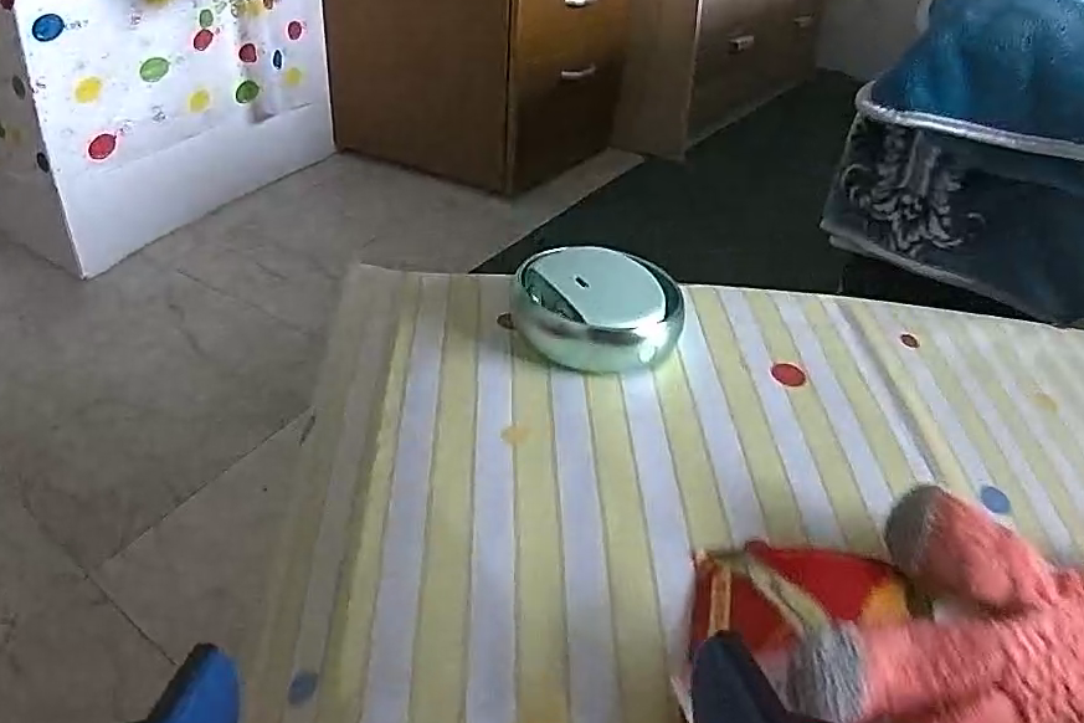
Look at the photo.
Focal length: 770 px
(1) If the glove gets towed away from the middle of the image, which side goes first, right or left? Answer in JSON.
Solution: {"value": "right"}
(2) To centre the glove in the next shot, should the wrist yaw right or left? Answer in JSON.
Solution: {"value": "right"}
